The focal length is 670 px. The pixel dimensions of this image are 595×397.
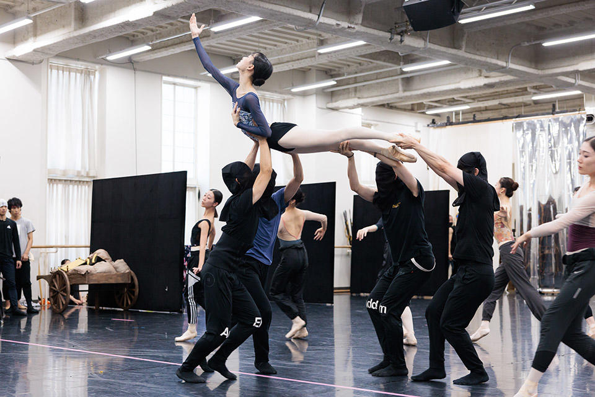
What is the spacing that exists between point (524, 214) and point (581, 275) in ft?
36.7

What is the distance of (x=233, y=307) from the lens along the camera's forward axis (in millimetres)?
4469

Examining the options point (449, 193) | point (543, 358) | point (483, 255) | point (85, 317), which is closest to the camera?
point (543, 358)

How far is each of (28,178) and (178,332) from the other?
550 cm

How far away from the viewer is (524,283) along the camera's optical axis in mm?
6562

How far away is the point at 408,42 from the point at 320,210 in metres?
3.27

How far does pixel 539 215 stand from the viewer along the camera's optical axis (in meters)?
14.0

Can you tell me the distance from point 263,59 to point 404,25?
6569mm

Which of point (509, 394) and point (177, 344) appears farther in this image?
point (177, 344)

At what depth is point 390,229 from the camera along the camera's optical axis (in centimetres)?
471

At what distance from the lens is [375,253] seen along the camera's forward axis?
13719mm

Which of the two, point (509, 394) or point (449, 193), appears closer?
point (509, 394)

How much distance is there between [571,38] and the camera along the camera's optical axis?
10891 millimetres

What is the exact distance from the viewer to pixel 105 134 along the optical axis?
41.6ft

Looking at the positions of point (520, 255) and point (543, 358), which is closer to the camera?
point (543, 358)

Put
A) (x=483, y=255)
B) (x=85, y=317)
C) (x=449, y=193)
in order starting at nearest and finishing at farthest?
(x=483, y=255)
(x=85, y=317)
(x=449, y=193)

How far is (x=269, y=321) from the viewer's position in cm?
488

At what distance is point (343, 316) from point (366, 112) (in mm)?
8613

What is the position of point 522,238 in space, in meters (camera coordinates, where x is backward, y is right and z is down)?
(-3.69, 1.24, 0.22)

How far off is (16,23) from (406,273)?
7.99m

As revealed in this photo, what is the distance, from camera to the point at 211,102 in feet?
46.7

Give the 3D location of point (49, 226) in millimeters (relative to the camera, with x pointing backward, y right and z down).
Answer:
(-12414, -4612, 512)

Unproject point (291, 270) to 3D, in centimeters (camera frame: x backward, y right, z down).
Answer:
(-725, -6, 78)
